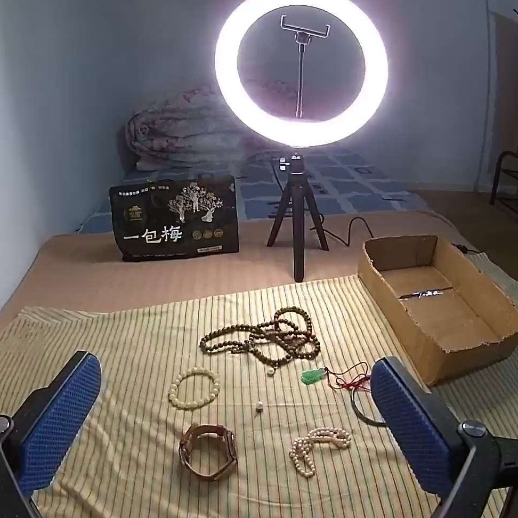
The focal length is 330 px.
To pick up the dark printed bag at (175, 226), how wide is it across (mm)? about 147 mm
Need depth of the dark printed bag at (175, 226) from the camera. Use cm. about 59.9 cm
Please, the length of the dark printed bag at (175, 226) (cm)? about 23.6 cm
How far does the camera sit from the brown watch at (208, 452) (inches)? about 11.4 in
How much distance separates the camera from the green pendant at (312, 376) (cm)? about 36.0 cm
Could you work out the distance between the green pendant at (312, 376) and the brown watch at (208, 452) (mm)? about 148 mm
